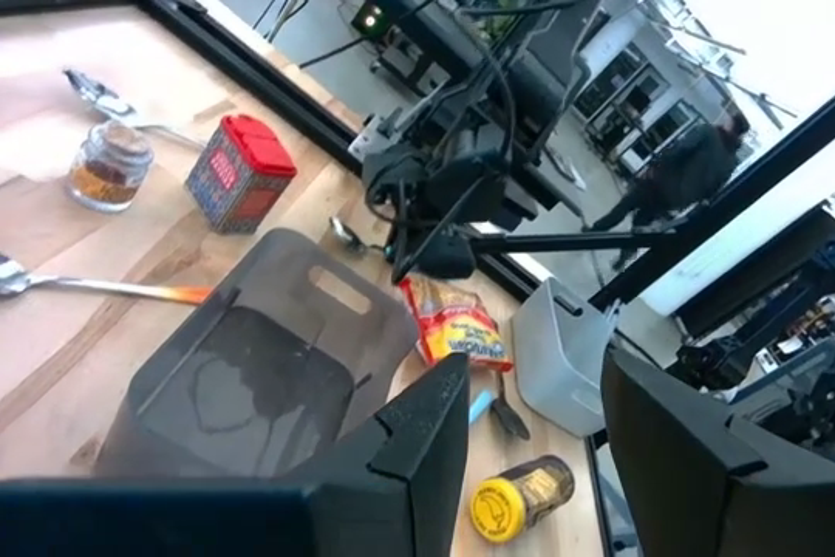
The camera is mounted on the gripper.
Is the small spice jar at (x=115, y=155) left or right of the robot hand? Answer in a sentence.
With respect to the fingers, the small spice jar at (x=115, y=155) is located on the left.
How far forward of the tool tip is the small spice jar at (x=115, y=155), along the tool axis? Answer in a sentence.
The approach-axis offset between the TCP and the small spice jar at (x=115, y=155) is 10.2 inches.
